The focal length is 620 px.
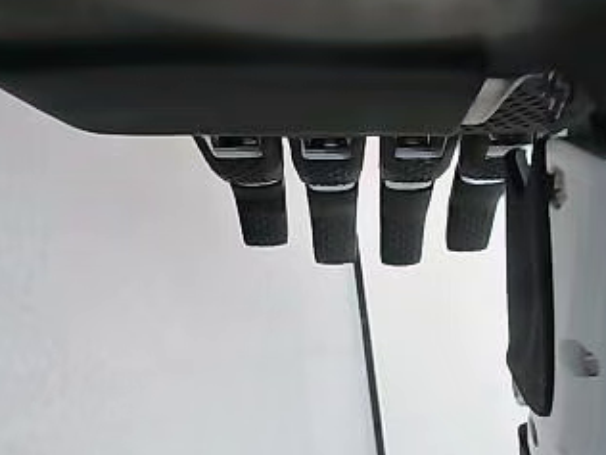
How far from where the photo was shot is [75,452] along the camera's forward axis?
785mm

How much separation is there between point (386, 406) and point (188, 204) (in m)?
0.770

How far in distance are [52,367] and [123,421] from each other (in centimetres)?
13.2

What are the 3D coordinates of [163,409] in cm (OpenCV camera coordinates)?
(-20.2, 26.9, 91.8)

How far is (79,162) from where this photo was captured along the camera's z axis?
87.4 cm

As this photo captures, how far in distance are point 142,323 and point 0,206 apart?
247 mm

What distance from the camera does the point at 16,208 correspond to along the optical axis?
78.6 cm

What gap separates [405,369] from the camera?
4.882ft

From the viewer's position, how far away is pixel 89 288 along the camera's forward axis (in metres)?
0.849

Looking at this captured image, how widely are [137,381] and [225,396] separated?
0.191 meters

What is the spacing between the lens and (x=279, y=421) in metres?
1.159

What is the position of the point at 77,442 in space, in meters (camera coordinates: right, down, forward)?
(-0.279, 0.270, 0.788)

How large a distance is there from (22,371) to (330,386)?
0.737m

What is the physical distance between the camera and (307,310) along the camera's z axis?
4.321ft

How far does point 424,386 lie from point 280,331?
0.462 meters

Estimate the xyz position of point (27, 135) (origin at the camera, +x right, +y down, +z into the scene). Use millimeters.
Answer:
(-329, -107, 819)

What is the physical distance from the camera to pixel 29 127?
82.4cm

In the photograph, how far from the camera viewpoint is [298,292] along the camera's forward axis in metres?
1.294
